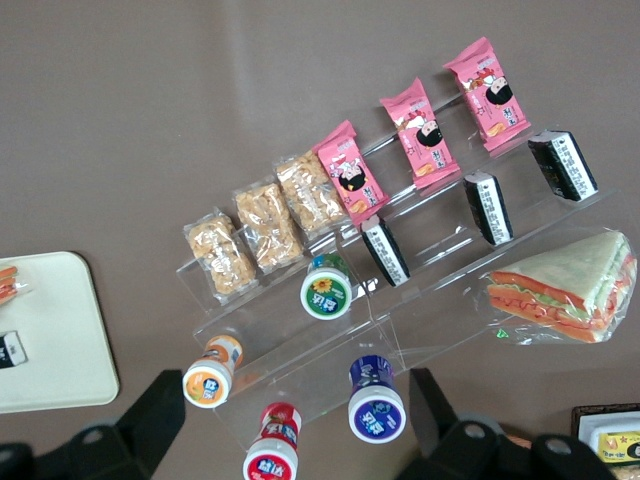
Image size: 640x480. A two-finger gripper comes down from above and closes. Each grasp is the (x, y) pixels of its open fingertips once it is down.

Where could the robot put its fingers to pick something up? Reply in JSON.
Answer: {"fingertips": [[393, 153], [442, 127]]}

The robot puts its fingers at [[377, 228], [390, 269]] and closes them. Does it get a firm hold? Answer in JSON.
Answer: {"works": false, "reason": "too_narrow"}

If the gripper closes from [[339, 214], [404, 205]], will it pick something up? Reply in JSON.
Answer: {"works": false, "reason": "slips"}

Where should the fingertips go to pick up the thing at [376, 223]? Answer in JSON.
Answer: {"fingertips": [[363, 258], [404, 239]]}

